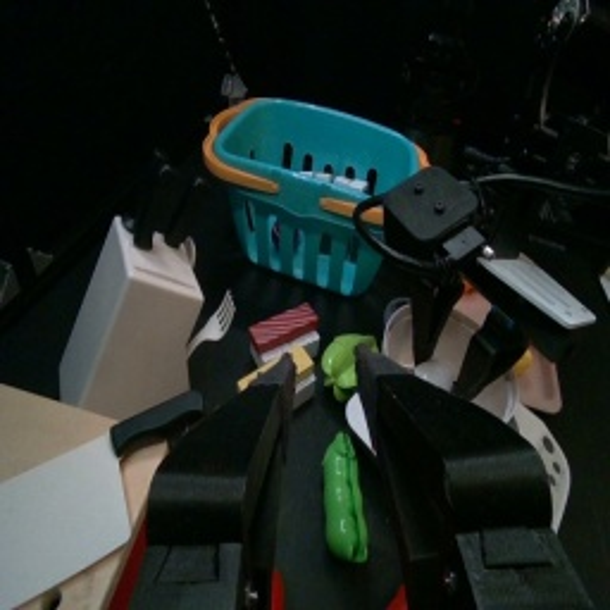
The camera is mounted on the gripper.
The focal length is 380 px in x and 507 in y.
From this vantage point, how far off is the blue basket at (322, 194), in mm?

It's roughly 403 millimetres from the lens.

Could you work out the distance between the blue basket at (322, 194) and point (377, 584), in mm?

Somewhere around 280 millimetres.

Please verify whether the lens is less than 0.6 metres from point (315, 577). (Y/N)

Y

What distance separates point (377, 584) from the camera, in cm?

I'd say 28.0 centimetres.

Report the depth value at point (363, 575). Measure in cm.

Somewhere near 28.3 centimetres.

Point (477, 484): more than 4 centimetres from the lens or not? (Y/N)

Y

